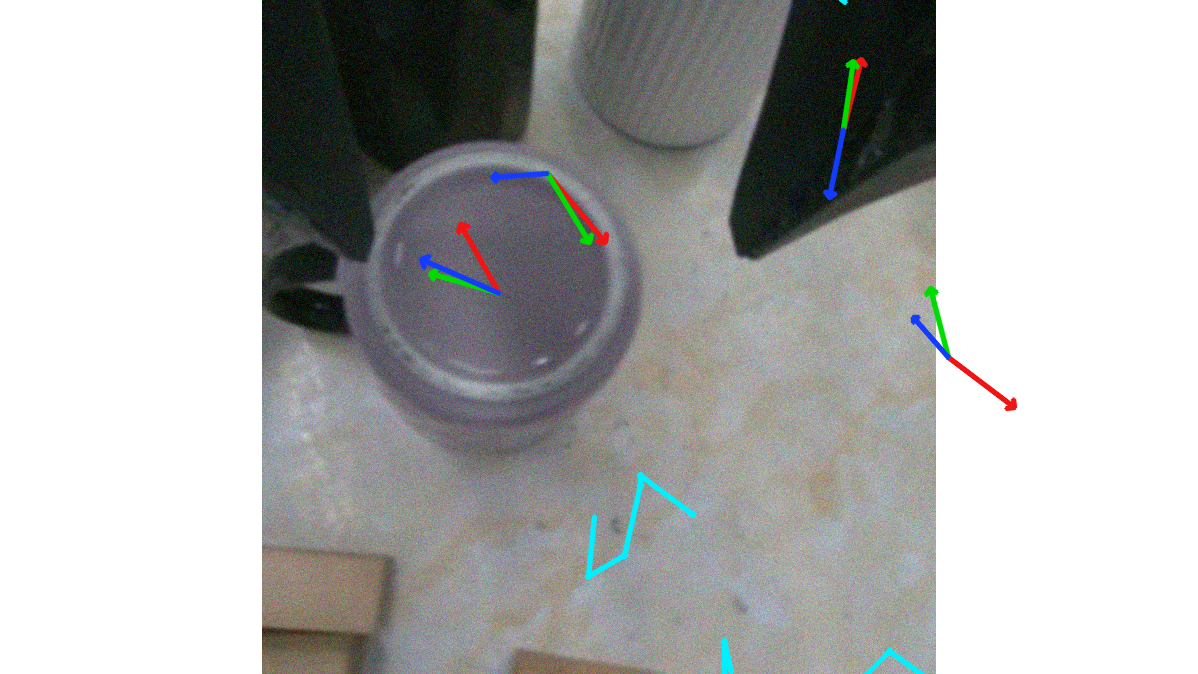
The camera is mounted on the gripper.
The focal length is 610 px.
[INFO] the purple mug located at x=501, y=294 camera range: 16.2 centimeters
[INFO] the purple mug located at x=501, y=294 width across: 8.0 centimeters
